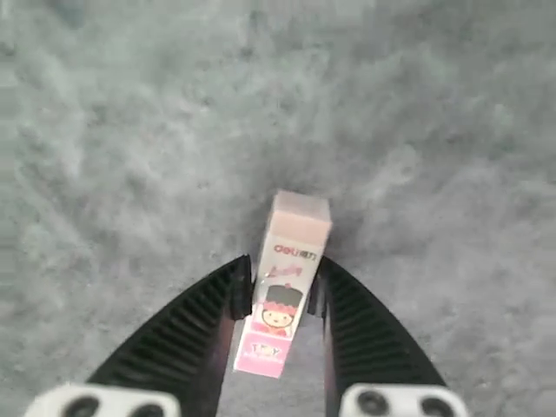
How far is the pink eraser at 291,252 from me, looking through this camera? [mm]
105mm
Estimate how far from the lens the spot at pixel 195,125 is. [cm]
10.8cm
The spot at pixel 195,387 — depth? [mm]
81mm
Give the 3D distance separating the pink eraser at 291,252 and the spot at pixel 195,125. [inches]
1.7in
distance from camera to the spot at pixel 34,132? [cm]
11.0cm
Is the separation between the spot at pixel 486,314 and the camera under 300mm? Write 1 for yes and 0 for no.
1
